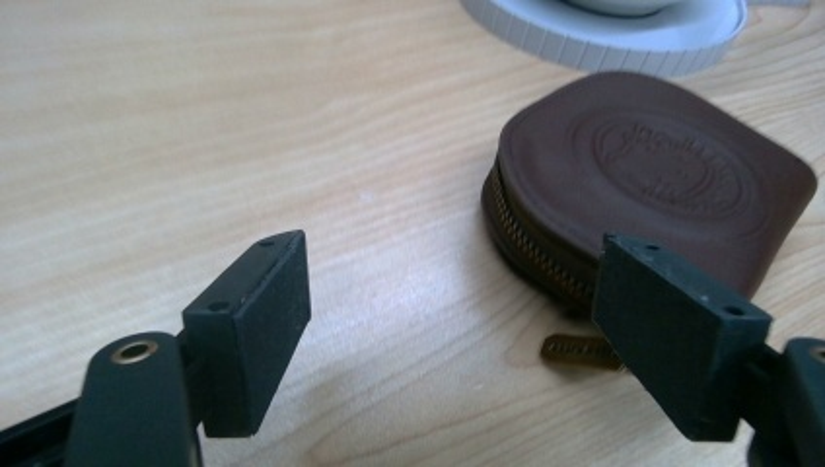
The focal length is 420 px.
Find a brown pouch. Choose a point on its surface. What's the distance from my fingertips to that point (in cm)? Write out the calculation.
Where the fingertips would meet: pixel (448, 261), depth ≈ 11.4 cm
Brown pouch: pixel (629, 160), depth ≈ 13.3 cm
Forward = object depth − fingertip depth = 13.3 − 11.4 = 1.9 cm
Right of the fingertips ≈ 5.9 cm
Down from the fingertips ≈ -3.1 cm
Total distance = √(forward² + right² + down²) = √(1.9² + 5.9² + (-3.1)²) = 6.9 cm
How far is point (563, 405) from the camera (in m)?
0.119
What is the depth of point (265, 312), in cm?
7.5
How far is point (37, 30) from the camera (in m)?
0.198
